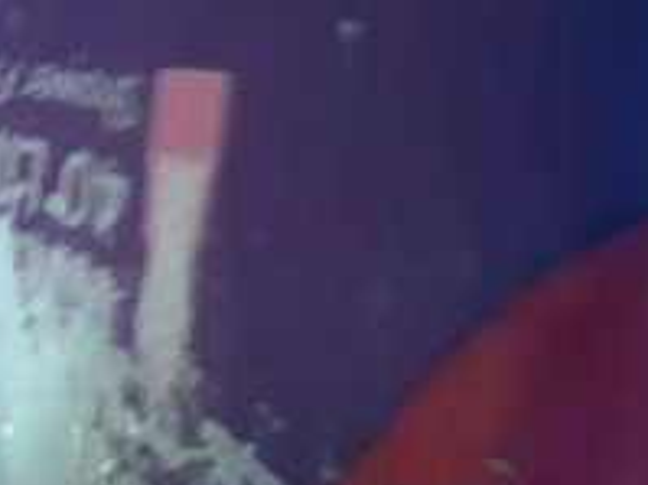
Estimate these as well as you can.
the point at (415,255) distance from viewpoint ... 7.1 cm
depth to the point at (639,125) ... 6.9 cm
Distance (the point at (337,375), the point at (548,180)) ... 1.9 cm
